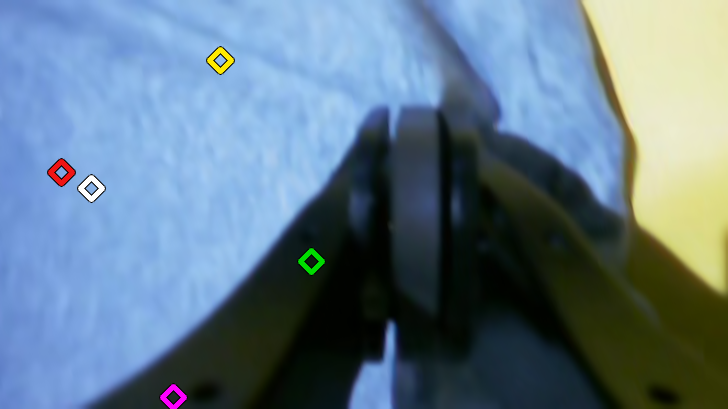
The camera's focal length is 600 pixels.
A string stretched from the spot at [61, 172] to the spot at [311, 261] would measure 0.142 metres.
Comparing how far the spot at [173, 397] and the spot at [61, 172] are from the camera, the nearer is the spot at [173, 397].
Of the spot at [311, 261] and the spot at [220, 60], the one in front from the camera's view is the spot at [311, 261].
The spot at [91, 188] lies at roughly 0.190 metres from the camera.
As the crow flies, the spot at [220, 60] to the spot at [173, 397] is 0.128 metres.
